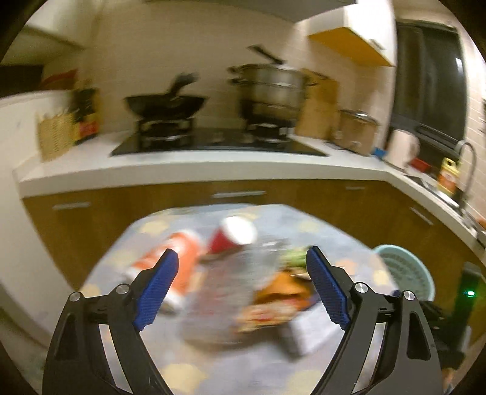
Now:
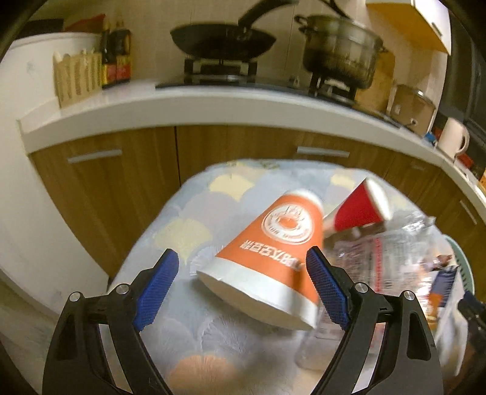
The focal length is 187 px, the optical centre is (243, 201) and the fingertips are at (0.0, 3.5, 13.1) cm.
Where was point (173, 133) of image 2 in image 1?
[124, 190]
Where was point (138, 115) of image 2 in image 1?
[98, 178]
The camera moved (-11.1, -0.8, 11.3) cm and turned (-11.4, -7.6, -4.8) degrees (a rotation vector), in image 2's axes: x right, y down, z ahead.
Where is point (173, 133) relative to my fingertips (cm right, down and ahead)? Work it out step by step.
Match in image 1: (124, 190)
Lens distortion: too large to triangulate
Depth by eye ≈ 28.9 cm
Right of the camera ≈ -11.8 cm
Down from the camera ≈ -11.6 cm
From the fingertips = (right, down, depth) − fingertips = (-11.8, -11.6, 28.9) − (0.0, 3.5, 13.1) = (-11.8, -15.1, 15.8) cm
If I closed now, would that point be between the fingertips? no
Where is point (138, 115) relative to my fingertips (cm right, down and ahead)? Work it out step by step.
Match in image 1: (98, 178)
Lens distortion: too large to triangulate
Depth by eye ≈ 24.2 cm
Right of the camera ≈ -16.8 cm
Down from the camera ≈ -13.8 cm
From the fingertips = (right, down, depth) − fingertips = (-16.8, -13.8, 24.2) − (0.0, 3.5, 13.1) = (-16.8, -17.3, 11.1) cm
If I closed now, would that point be between the fingertips? no
